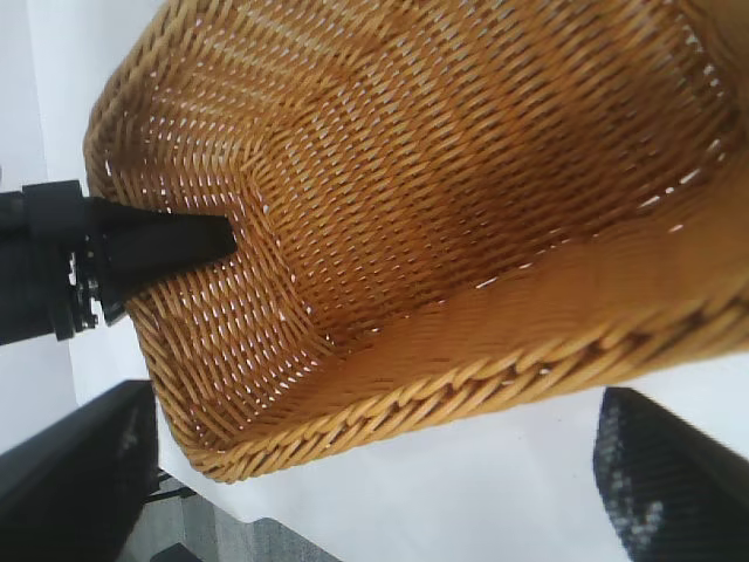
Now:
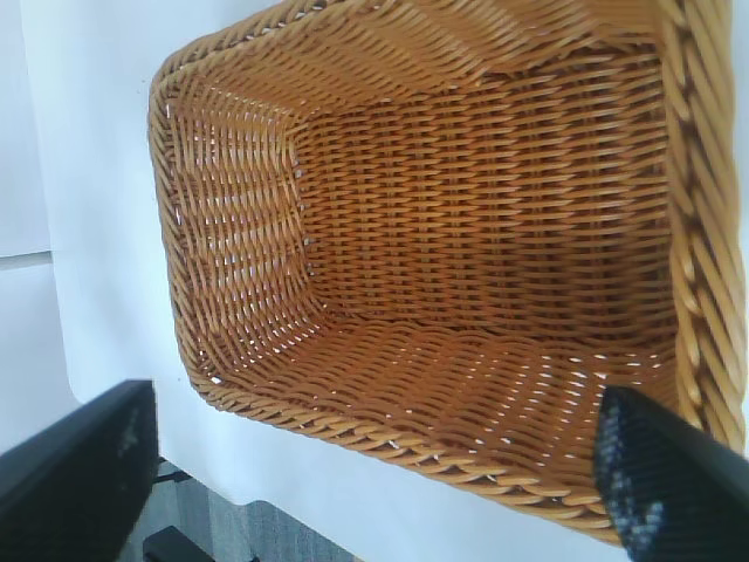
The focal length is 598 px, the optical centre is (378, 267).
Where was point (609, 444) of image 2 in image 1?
on the gripper
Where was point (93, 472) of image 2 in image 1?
on the gripper
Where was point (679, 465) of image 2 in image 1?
on the gripper
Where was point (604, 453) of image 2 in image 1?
on the gripper
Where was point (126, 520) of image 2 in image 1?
on the gripper
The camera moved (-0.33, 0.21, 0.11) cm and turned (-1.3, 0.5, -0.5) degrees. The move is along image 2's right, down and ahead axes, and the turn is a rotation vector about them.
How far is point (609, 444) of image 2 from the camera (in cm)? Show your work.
In image 1: it moves with the camera, so can't triangulate
Depth by eye ~ 11.6 cm
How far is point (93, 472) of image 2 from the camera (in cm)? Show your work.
In image 1: it moves with the camera, so can't triangulate
Depth by eye ~ 9.6 cm
